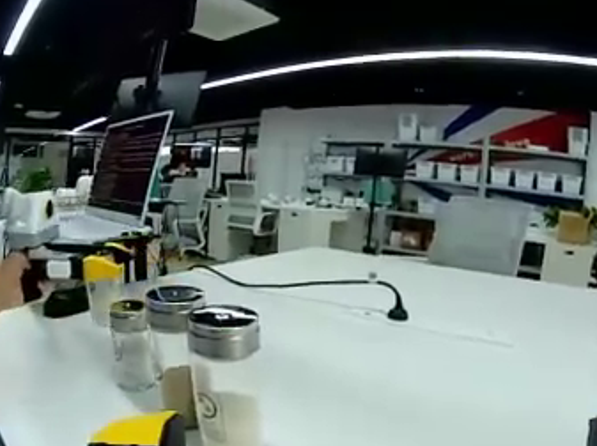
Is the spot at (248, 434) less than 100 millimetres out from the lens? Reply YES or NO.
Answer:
NO
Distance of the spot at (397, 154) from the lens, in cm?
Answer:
397.9 centimetres from the camera.
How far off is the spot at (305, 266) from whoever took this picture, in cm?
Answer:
Maybe 107.1 centimetres.
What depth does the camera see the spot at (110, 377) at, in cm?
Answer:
Roughly 36.9 centimetres.
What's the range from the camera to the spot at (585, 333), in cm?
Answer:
The depth is 51.3 centimetres.
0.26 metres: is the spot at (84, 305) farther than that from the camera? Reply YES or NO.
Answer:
YES
